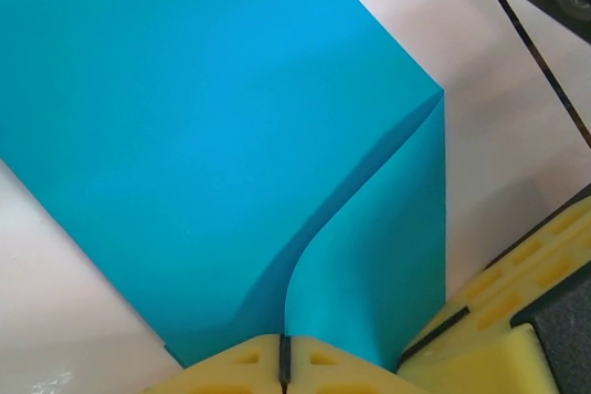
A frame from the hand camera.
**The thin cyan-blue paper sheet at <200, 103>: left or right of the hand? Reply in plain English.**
To grasp the thin cyan-blue paper sheet at <200, 103>, the jaws have to slide left.

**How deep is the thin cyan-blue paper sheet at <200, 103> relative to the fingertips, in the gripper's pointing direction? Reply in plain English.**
The approach-axis offset between the TCP and the thin cyan-blue paper sheet at <200, 103> is 37 millimeters.

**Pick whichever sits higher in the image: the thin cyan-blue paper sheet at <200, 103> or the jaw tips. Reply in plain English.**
In the image, the thin cyan-blue paper sheet at <200, 103> appears higher than the jaw tips.

